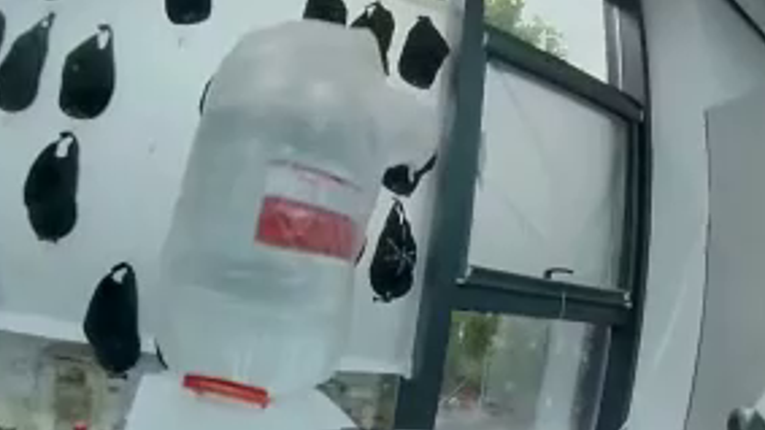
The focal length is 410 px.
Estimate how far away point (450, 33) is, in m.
1.25
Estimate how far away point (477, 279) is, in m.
1.17
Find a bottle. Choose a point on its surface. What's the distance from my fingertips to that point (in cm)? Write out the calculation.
Where the fingertips would meet: at (382, 416), depth ≈ 11.0 cm
Bottle: at (282, 179), depth ≈ 46.2 cm
Forward = object depth - fingertip depth = 46.2 - 11.0 = 35.2 cm
Right of the fingertips ≈ -9.1 cm
Down from the fingertips ≈ -11.1 cm
Distance = √(forward² + right² + down²) = √(35.2² + (-9.1)² + (-11.1)²) = 38.0 cm
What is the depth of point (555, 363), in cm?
143.6
